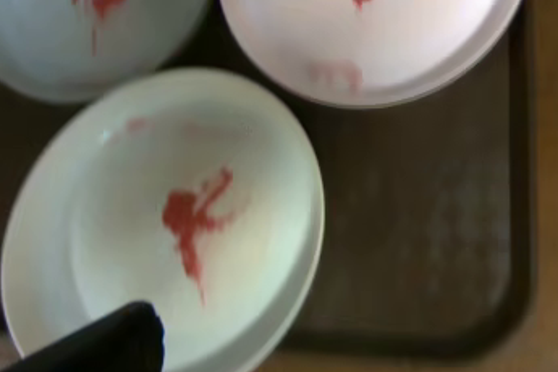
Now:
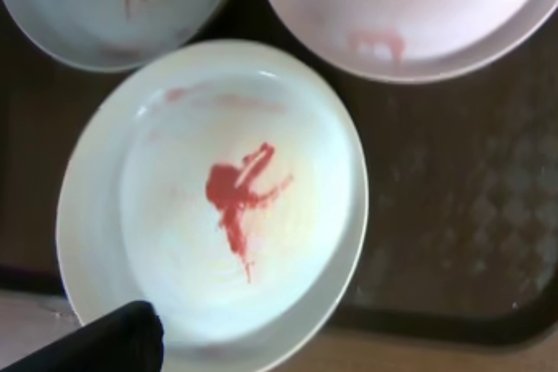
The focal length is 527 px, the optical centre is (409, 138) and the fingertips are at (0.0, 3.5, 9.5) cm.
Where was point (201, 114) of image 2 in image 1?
[162, 141]
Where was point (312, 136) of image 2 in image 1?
[271, 160]
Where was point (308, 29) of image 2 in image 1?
[270, 60]
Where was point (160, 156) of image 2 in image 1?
[118, 183]
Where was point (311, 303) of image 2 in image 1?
[264, 324]
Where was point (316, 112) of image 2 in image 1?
[276, 136]
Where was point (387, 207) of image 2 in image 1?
[344, 229]
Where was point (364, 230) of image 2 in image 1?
[319, 248]
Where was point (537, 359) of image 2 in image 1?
out of view
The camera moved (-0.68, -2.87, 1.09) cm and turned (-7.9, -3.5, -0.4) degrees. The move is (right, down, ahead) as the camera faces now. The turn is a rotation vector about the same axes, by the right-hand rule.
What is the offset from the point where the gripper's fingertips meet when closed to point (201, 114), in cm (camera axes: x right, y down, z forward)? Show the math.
Match in image 1: (162, 141)
Lens distortion: small
Without the rotation = (162, 141) rotated by (7.9, 3.5, 0.4) degrees = (199, 67)
Parallax in y = 67 − 114 = -47 px
Pixels from centre = 67 − 138 = -71 px
Depth = (focal length × move down − pixels from centre × move ahead) ÷ parallax = (527 × (-2.87) − (-71) × 1.09) ÷ (-47) = (-1512.49 − (-77.39)) ÷ (-47) = -1435.1 ÷ (-47) = 30.5 cm
Right of the camera = (x − centre x) × depth ÷ focal length = (201 − 409) × 30.5 ÷ 527 = -12.0 cm
Down from the camera = (y − centre y) × depth ÷ focal length = (114 − 138) × 30.5 ÷ 527 = -1.4 cm
Offset = (right, down, depth) − fingertips = (-12.0, -1.4, 30.5) − (0.0, 3.5, 9.5) = (-12.0, -4.9, 21.0) cm
Between the fingers? no
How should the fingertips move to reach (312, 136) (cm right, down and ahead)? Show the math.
Match in image 1: (271, 160)
Lens distortion: small
Without the rotation = (271, 160) rotated by (7.9, 3.5, 0.4) degrees = (305, 87)
Parallax in y = 87 − 136 = -49 px
Pixels from centre = 87 − 138 = -51 px
Depth = (focal length × move down − pixels from centre × move ahead) ÷ parallax = (527 × (-2.87) − (-51) × 1.09) ÷ (-49) = (-1512.49 − (-55.59)) ÷ (-49) = -1456.9 ÷ (-49) = 29.7 cm
Right of the camera = (x − centre x) × depth ÷ focal length = (312 − 409) × 29.7 ÷ 527 = -5.5 cm
Down from the camera = (y − centre y) × depth ÷ focal length = (136 − 138) × 29.7 ÷ 527 = -0.1 cm
Offset = (right, down, depth) − fingertips = (-5.5, -0.1, 29.7) − (0.0, 3.5, 9.5) = (-5.5, -3.6, 20.2) cm
Between the fingers? no
